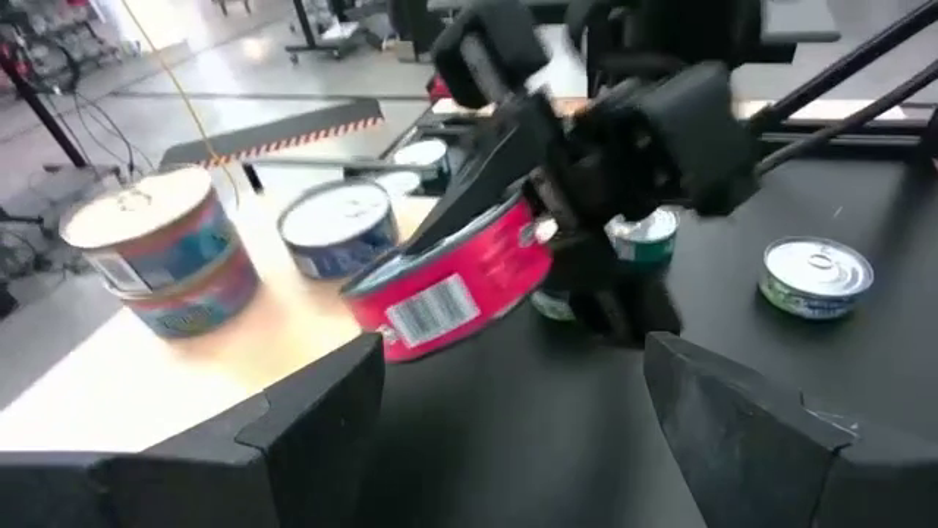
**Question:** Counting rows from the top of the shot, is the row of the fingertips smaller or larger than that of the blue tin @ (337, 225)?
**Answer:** larger

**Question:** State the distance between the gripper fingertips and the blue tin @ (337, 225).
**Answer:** ~25.9 cm

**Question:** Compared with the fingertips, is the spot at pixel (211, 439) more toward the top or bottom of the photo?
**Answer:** bottom

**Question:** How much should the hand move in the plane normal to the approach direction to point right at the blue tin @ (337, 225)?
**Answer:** 10.8 cm left and 3.1 cm down

